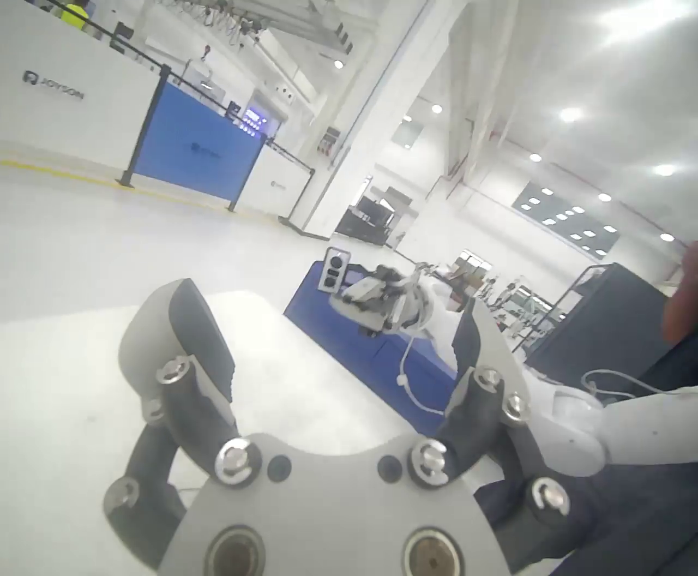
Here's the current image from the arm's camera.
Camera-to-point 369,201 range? 20.3 feet
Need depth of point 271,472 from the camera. 0.2 feet
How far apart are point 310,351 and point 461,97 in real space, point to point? 22.2 feet
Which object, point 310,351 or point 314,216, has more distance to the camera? point 314,216
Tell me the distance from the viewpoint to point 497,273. 19.8 feet
